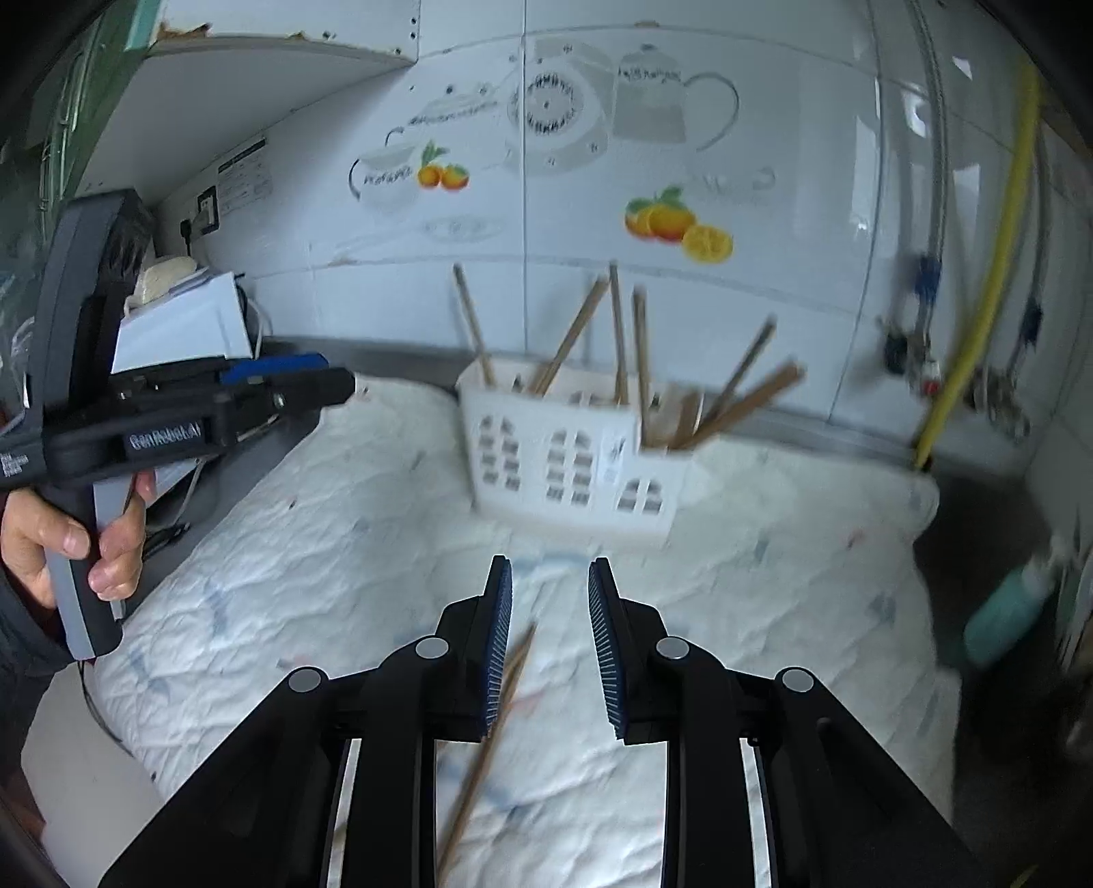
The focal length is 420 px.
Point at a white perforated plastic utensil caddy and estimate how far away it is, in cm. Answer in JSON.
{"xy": [555, 460], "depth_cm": 33.7}
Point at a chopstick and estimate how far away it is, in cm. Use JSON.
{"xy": [457, 269], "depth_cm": 39.9}
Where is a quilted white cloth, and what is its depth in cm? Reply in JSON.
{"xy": [787, 562], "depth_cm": 35.0}
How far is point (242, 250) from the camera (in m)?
0.50
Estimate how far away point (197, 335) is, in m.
0.41
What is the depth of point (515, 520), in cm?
39.1
